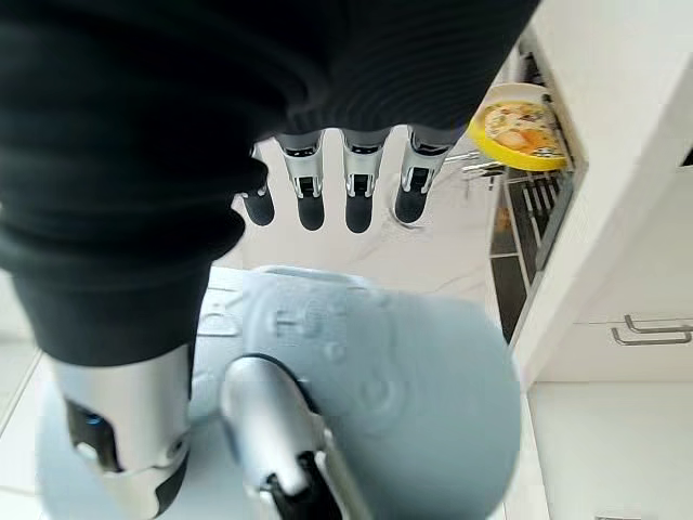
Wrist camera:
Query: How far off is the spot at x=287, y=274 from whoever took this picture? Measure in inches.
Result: About 5.3 inches
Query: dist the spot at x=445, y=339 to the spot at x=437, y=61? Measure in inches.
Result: About 3.6 inches
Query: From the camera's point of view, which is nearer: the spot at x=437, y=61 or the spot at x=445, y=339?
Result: The spot at x=437, y=61
